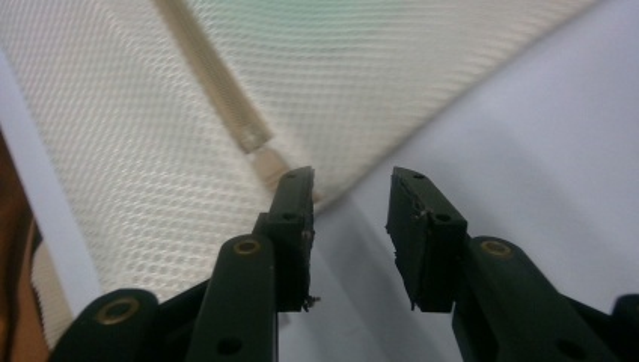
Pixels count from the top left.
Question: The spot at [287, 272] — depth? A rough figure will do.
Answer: Looks like 8 cm.

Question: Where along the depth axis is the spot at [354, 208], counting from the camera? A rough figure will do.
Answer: Approximately 14 cm.

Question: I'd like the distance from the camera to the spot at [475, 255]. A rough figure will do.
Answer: It's roughly 7 cm from the lens.

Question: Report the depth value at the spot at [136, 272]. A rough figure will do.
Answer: It's 14 cm away.

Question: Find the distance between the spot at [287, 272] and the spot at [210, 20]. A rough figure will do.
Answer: Approximately 15 cm.

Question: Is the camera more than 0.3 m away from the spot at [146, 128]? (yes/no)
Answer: no

